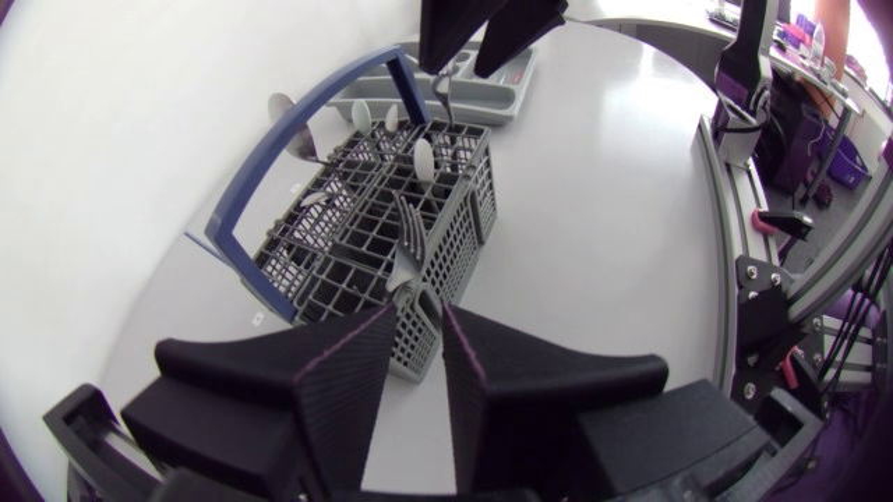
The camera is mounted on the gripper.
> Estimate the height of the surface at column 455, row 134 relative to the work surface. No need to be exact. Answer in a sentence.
It's 12 cm up.
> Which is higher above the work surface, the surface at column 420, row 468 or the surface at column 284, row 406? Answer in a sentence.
It's the surface at column 284, row 406.
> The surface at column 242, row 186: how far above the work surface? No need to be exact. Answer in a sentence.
It's 21 cm up.
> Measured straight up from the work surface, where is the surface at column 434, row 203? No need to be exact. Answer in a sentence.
It's 12 cm up.
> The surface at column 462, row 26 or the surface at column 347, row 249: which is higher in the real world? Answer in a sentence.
The surface at column 462, row 26 is higher.
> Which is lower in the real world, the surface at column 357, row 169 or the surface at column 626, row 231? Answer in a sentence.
The surface at column 626, row 231 is lower.
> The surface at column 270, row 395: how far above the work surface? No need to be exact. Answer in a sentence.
It's 25 cm up.
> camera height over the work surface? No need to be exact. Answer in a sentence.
It's 29 cm up.
